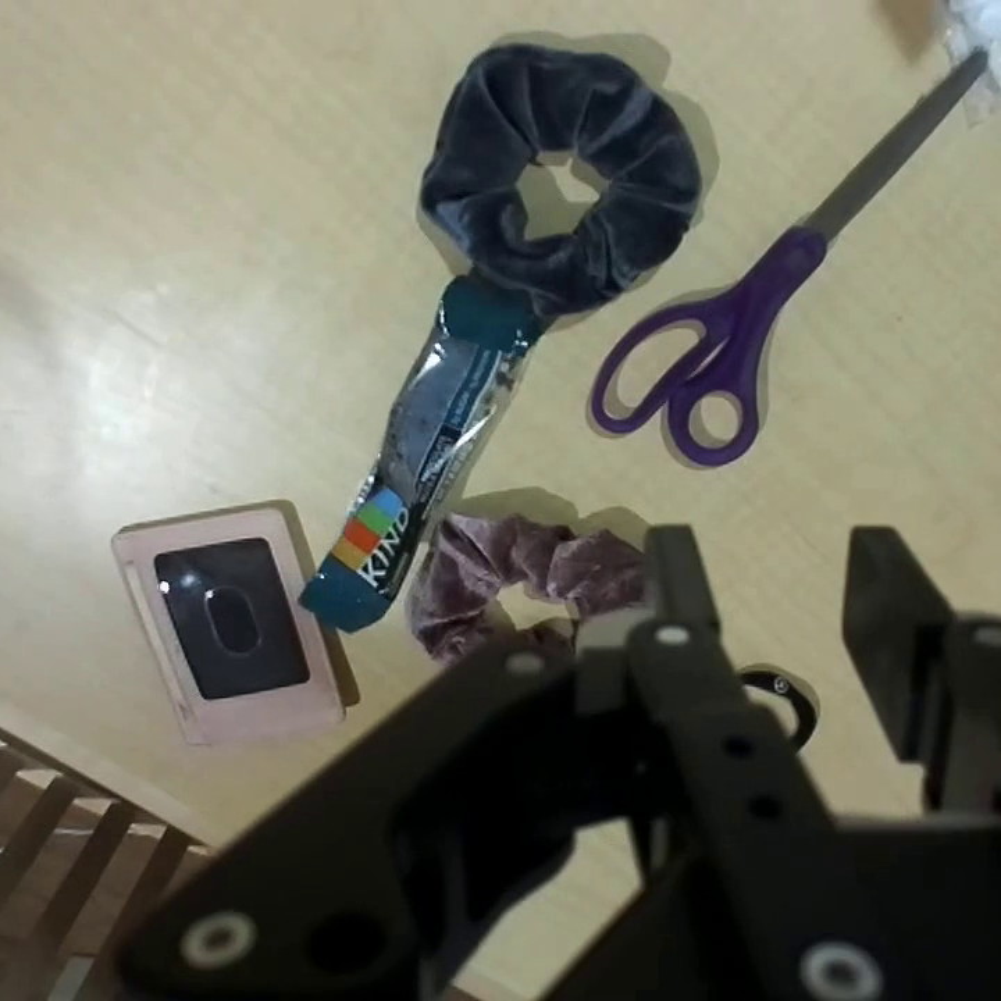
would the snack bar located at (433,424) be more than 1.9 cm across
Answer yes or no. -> Yes.
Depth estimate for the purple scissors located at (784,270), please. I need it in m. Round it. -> That's 0.40 m.
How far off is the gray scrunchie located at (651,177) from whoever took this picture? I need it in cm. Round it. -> Approximately 38 cm.
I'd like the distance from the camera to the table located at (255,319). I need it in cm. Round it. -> 41 cm from the camera.
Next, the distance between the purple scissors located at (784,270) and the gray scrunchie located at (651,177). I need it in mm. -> About 64 mm, straight-line.
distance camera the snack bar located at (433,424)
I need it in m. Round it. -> It's 0.42 m away.
